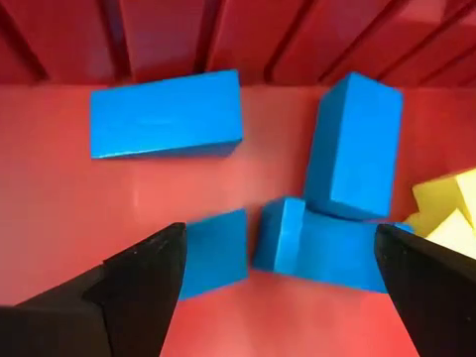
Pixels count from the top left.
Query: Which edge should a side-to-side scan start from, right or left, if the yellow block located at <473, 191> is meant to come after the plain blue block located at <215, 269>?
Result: left
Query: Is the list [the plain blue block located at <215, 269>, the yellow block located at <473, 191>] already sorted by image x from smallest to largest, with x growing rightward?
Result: yes
